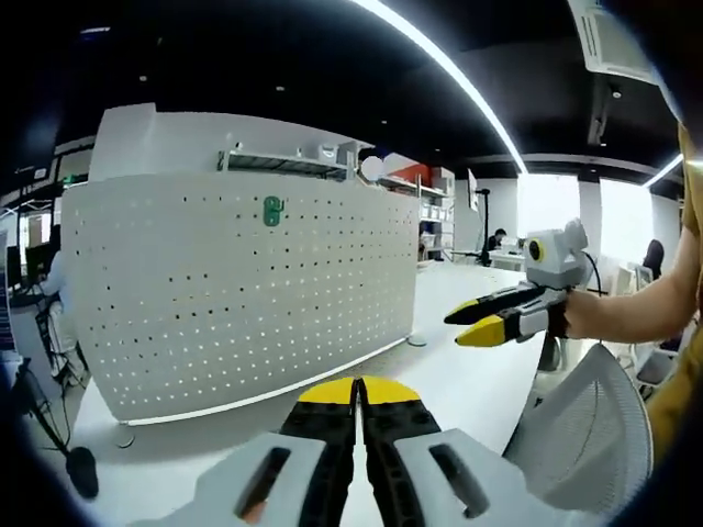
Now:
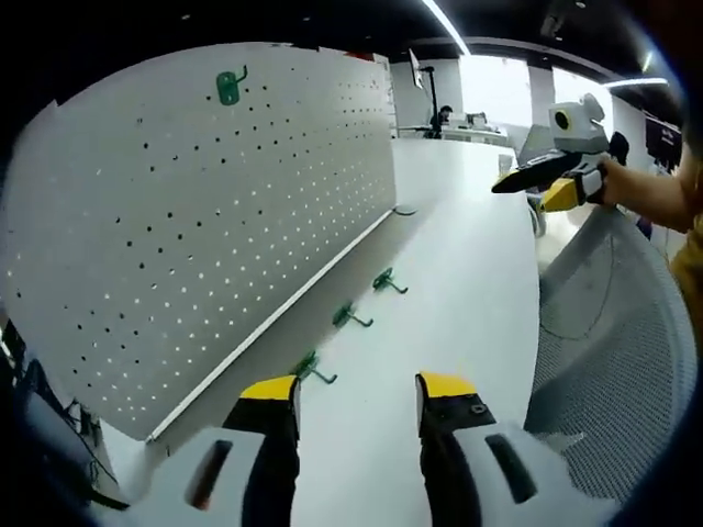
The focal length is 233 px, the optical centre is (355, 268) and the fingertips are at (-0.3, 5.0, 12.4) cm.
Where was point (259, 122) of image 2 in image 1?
[292, 245]
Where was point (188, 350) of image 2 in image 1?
[188, 387]
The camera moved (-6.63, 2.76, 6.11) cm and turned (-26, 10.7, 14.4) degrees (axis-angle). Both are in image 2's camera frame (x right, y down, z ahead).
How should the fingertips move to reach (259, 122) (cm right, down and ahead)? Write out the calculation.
In image 1: (292, 245)
Lens distortion: too large to triangulate
Depth ≈ 22.0 cm
Right of the camera ≈ -11.3 cm
Down from the camera ≈ -17.4 cm
Offset = (right, down, depth) − fingertips = (-11.3, -17.4, 22.0) − (-0.3, 5.0, 12.4) = (-11.0, -22.4, 9.6) cm
Between the fingers? no
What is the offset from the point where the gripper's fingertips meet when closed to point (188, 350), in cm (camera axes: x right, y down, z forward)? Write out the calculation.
In image 1: (188, 387)
Lens distortion: too large to triangulate
Depth ≈ 21.3 cm
Right of the camera ≈ -19.9 cm
Down from the camera ≈ 9.8 cm
Offset = (right, down, depth) − fingertips = (-19.9, 9.8, 21.3) − (-0.3, 5.0, 12.4) = (-19.6, 4.8, 8.9) cm
Between the fingers? no
